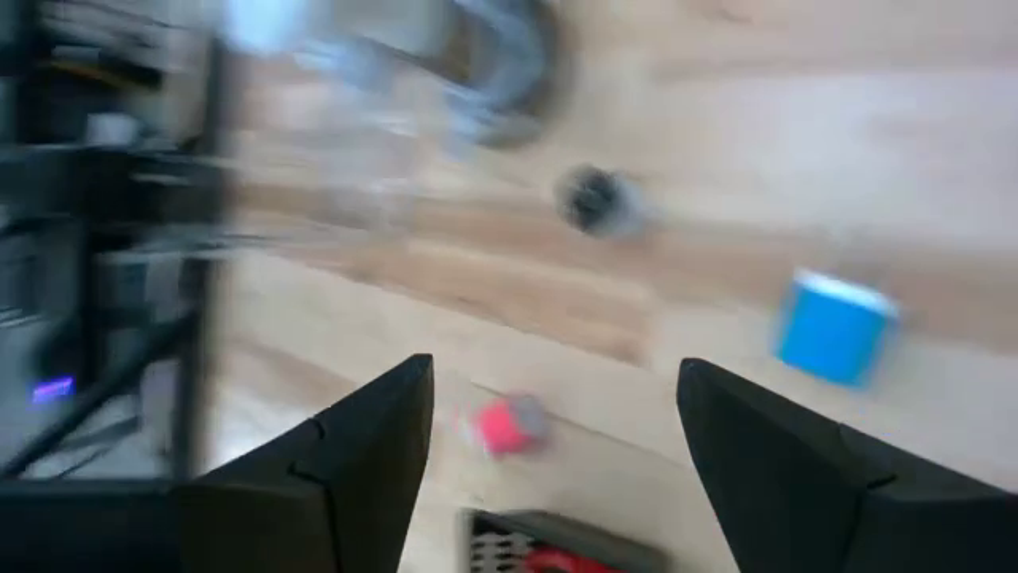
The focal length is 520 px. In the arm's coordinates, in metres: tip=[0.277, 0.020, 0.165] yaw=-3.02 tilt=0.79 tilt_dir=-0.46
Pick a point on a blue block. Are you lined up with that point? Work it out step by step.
Blue block: at (839, 319)
Spot straight below the gripper: (776, 341)
Gap right in the image: about 0.031 m
Gap up in the image: about 0.011 m
Image right, in the arm's axes = (cos(yaw), sin(yaw)) = (cos(-3.02), sin(-3.02)) = (-0.993, -0.121)
Image up, in the arm's axes = (-sin(yaw), cos(yaw)) = (0.121, -0.993)
Move = gap right * image right + gap up * image up = 0.031 * (-0.993, -0.121) + 0.011 * (0.121, -0.993) = (-0.029, -0.015) m
Goal = tip + move = (0.277, 0.020) + (-0.029, -0.015) = (0.248, 0.005) m
Distance to move = sqrt((-0.029)^2 + (-0.015)^2) = 0.033 m
Lined up (within 0.02 m)? 0.033 >= 0.02, so no
